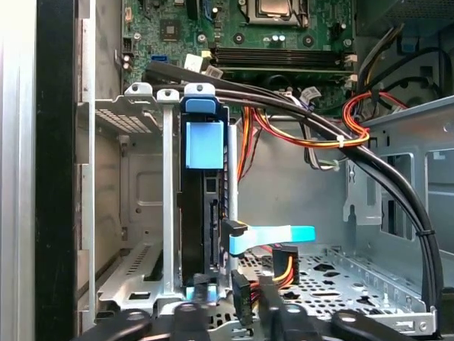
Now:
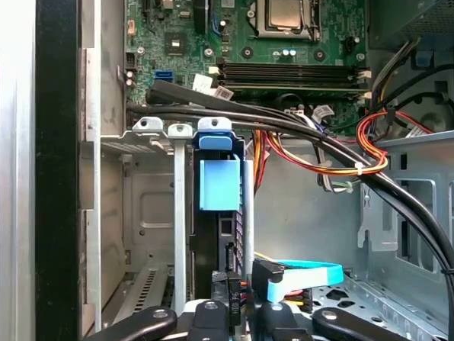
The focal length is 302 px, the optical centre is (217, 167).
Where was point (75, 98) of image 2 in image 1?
[72, 64]
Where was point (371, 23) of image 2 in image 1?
[358, 10]
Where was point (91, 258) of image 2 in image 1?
[85, 208]
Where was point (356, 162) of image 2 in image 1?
[338, 136]
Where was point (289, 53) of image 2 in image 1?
[278, 38]
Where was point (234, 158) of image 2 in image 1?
[218, 121]
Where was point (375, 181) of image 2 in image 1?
[357, 155]
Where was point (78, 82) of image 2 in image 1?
[74, 48]
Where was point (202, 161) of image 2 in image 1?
[188, 123]
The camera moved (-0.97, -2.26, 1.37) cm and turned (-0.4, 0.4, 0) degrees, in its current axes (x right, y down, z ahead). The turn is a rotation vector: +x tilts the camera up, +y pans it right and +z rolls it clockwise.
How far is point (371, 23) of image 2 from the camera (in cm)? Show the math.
Match in image 1: (358, 10)
Lens distortion: small
With the camera's turn undone = (358, 10) rotated by (0.4, -0.4, 0) degrees = (356, 8)
Shift in x = 356 - 371 = -15 px
Pixels from centre = 356 - 217 = 139 px
Depth = (focal length * move right - pixels from centre * move ahead) / shift = (302 * (-0.97) - 139 * 1.37) / (-15) = (-292.94 - 190.43) / (-15) = -483.37 / (-15) = 32.2 cm
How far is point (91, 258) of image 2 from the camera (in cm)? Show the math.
Match in image 1: (85, 208)
Lens distortion: small
With the camera's turn undone = (85, 208) rotated by (0.4, -0.4, 0) degrees = (83, 206)
Shift in y = 206 - 258 = -52 px
Pixels from centre = 206 - 167 = 39 px
Depth = (focal length * move down - pixels from centre * move ahead) / shift = (302 * (-2.26) - 39 * 1.37) / (-52) = (-682.52 - 53.43) / (-52) = -735.95 / (-52) = 14.2 cm
